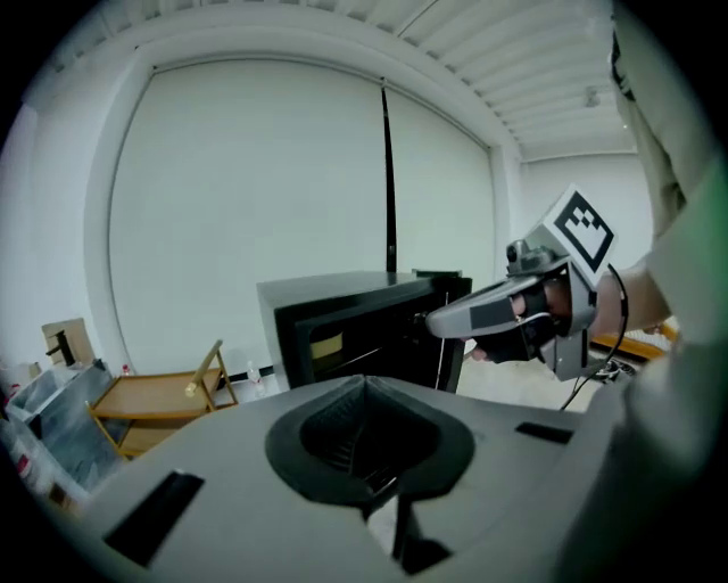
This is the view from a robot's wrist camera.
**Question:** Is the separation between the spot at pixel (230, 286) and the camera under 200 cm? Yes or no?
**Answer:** Yes

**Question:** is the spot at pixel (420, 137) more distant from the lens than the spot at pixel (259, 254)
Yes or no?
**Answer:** Yes

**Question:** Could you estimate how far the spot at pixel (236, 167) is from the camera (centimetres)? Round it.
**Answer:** 69 cm

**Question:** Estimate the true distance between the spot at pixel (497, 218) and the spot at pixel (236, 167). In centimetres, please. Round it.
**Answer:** 283 cm

